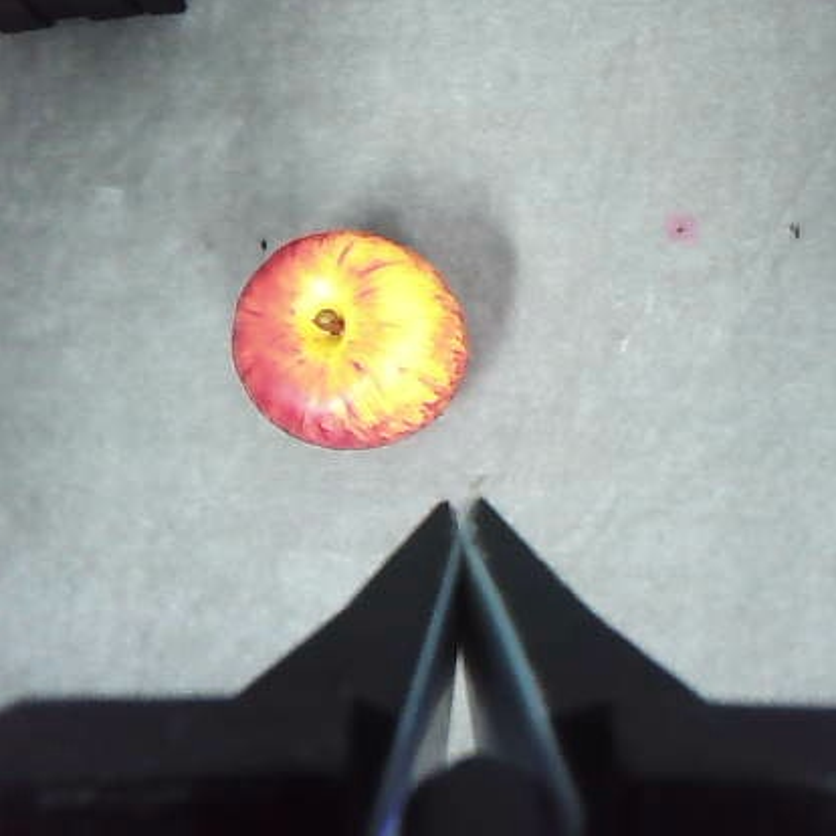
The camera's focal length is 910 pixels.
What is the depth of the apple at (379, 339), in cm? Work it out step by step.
Actual span ≈ 7.6 cm
Edges: (233, 339), (467, 339)
Apparent span = 467 − 233 = 234 px
Distance from the camera = focal length × actual span / apparent span = 910 × 7.6 / 234 = 29.6 cm
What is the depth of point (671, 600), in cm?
31.8
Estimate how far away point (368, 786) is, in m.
0.065
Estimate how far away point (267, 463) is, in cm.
35.8
